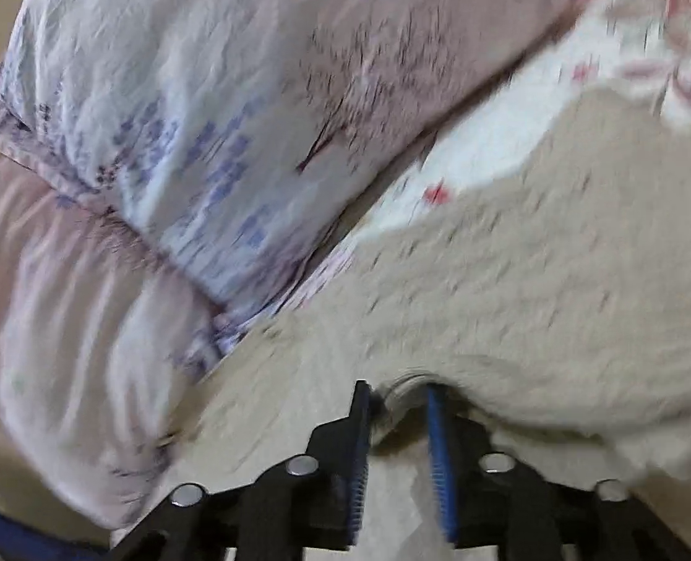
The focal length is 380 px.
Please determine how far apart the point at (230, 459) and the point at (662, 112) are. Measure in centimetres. ~35.7 cm
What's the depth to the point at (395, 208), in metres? ~0.251 m
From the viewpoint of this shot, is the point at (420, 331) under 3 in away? no
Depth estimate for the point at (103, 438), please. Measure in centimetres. ~33.4 cm
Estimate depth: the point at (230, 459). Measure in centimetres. ~26.4 cm
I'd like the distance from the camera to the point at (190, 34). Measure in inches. ~7.6 in
